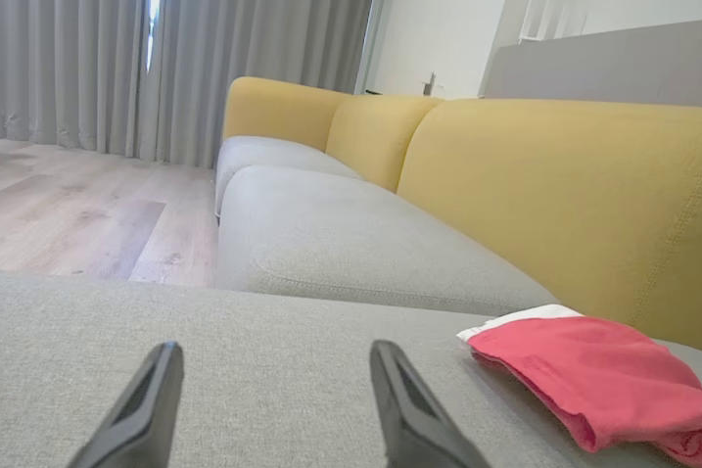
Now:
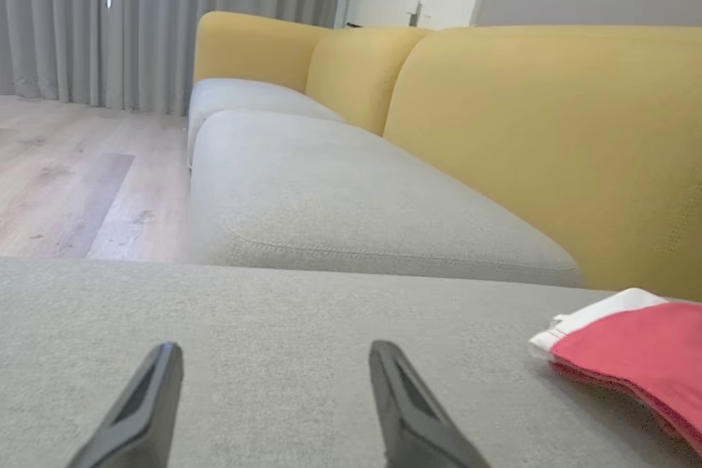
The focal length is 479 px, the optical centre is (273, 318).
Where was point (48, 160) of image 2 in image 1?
[87, 204]
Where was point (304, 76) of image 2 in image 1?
[325, 137]
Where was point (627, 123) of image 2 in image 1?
[608, 187]
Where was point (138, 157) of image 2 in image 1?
[169, 204]
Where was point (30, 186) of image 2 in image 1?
[71, 227]
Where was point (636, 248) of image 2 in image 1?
[618, 295]
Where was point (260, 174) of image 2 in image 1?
[286, 222]
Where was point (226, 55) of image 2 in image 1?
[254, 116]
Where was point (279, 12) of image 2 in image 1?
[303, 78]
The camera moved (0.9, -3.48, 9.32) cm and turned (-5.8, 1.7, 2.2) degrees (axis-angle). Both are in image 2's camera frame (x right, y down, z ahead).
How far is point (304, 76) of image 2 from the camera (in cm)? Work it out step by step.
Match in image 1: (325, 137)
Lens distortion: small
With the camera's turn undone = (325, 137) rotated by (5.8, -1.7, -2.2) degrees = (304, 78)
Disparity in y = 78 − 76 = 2 px, too small to triangulate
Depth by eye ≈ 257.6 cm
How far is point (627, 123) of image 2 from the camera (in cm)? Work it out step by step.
Match in image 1: (608, 187)
Lens distortion: too large to triangulate
Depth by eye ≈ 69.0 cm
